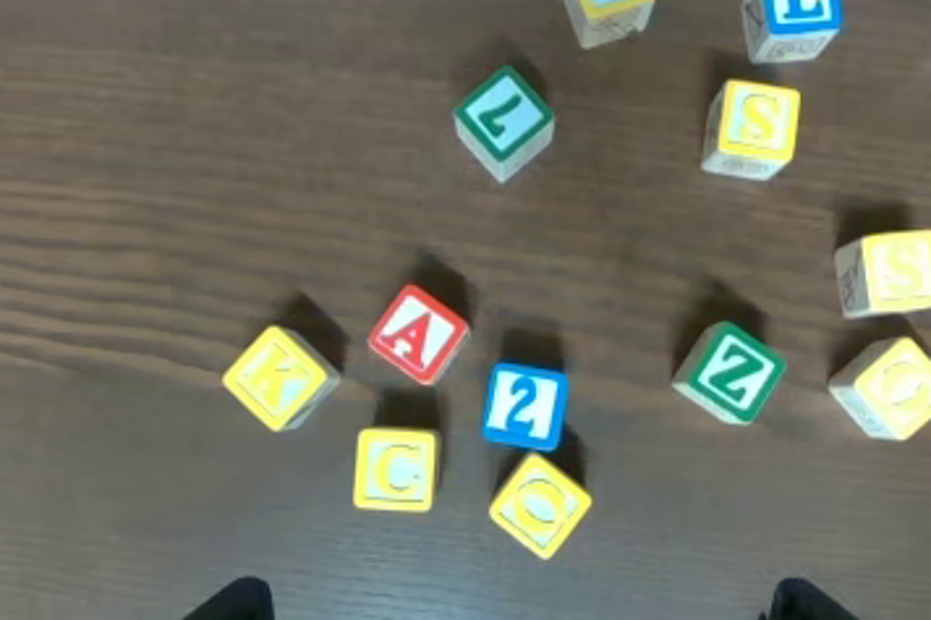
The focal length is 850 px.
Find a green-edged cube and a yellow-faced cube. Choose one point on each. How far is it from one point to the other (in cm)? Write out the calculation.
Green-edged cube: pixel (728, 378), depth ≈ 32.8 cm
Yellow-faced cube: pixel (542, 500), depth ≈ 32.4 cm
Offset in the image plane ≈ 8.5 cm
Depth offset = 32.8 - 32.4 = 0.4 cm
Distance = √(offset in the image plane² + depth offset²) = √(8.5² + 0.4²) = 8.5 cm
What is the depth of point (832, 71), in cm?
37.0
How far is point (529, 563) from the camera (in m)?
0.35
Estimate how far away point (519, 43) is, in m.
0.37
